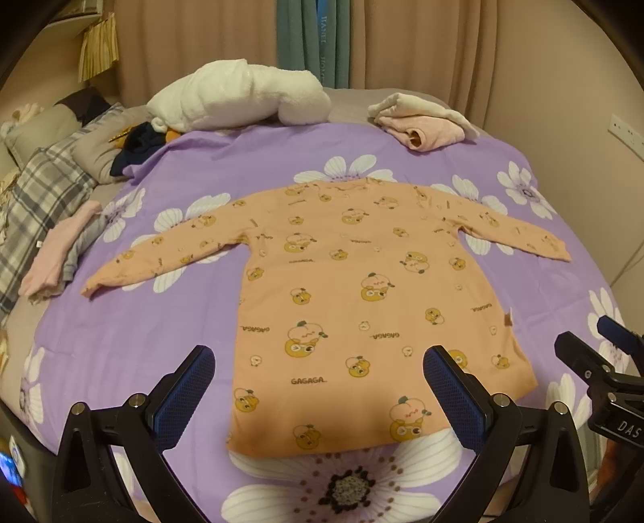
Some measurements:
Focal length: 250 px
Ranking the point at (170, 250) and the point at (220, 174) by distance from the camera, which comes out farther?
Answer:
point at (220, 174)
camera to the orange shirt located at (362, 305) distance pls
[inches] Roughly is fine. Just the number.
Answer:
12
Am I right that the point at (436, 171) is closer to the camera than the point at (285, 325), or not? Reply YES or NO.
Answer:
NO
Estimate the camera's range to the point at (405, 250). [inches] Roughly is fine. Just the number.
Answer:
14
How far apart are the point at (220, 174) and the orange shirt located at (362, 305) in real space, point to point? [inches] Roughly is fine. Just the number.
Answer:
18
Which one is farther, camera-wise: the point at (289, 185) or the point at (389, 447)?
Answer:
point at (289, 185)
